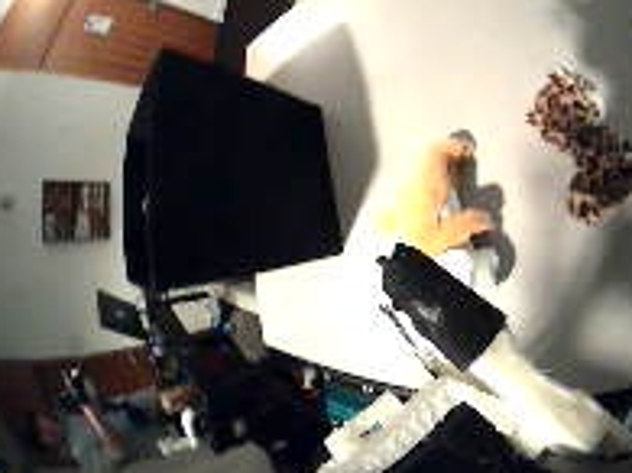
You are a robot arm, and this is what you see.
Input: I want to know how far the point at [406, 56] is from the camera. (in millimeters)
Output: 285 mm
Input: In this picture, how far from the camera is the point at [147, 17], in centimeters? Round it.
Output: 178 cm
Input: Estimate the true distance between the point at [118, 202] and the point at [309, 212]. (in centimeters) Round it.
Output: 245 cm
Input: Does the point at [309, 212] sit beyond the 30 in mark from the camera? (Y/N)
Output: N
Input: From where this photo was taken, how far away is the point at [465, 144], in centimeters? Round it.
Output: 24 cm
